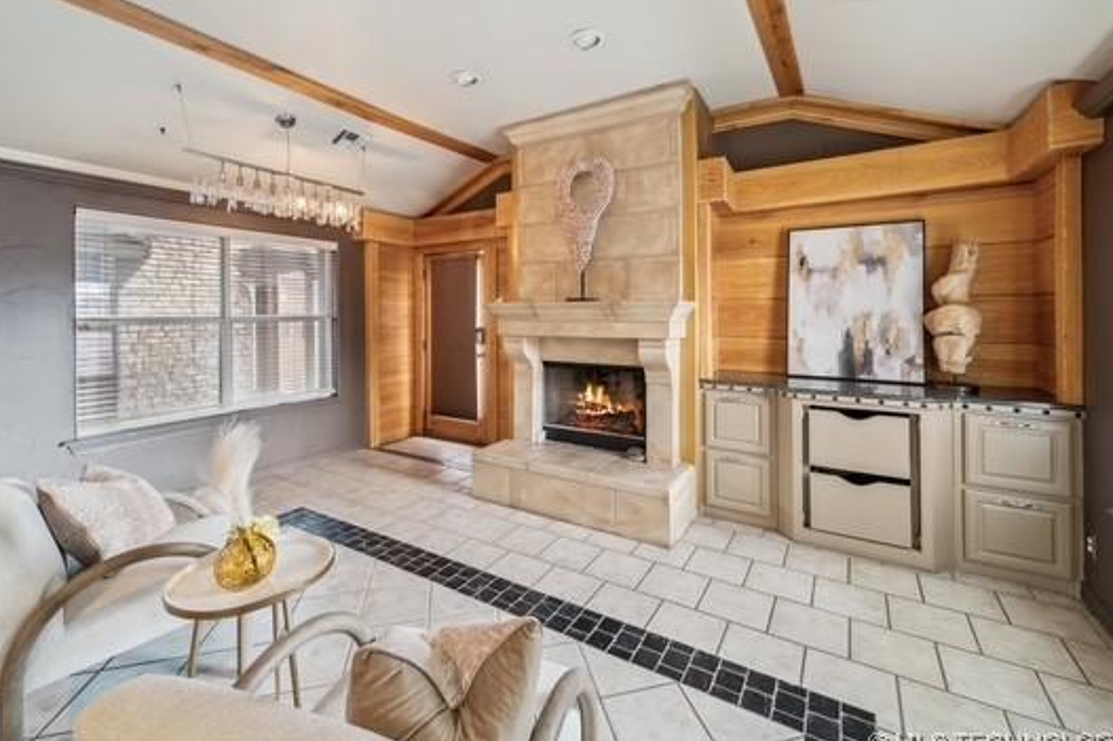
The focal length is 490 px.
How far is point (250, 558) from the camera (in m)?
1.574
